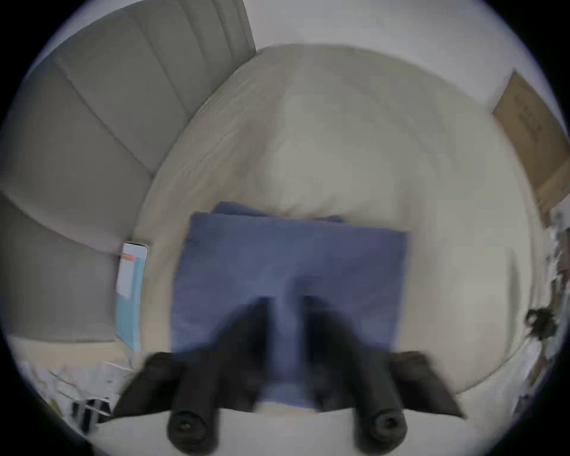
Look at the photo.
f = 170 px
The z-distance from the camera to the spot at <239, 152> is 23.7 cm.
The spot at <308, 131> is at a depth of 24.4 cm.
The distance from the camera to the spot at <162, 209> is 21.4 cm.
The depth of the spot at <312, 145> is 23.4 cm.
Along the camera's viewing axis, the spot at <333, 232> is 15.5 cm out.
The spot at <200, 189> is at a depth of 22.0 cm.
